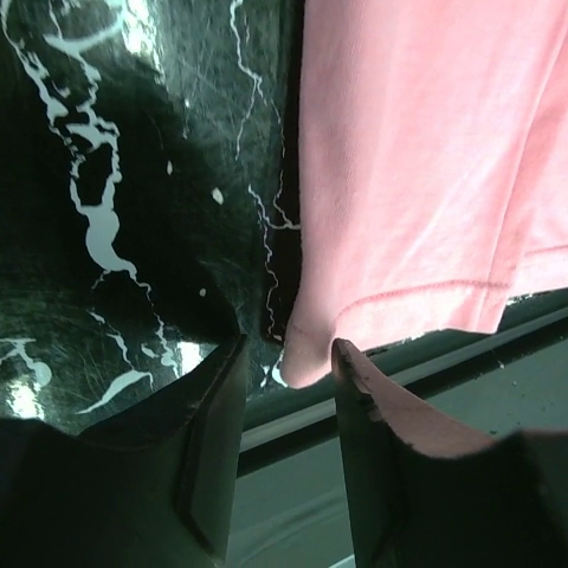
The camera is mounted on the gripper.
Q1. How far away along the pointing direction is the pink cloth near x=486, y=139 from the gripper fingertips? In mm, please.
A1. Approximately 55 mm

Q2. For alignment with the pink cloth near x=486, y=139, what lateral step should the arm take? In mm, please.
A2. Right 65 mm

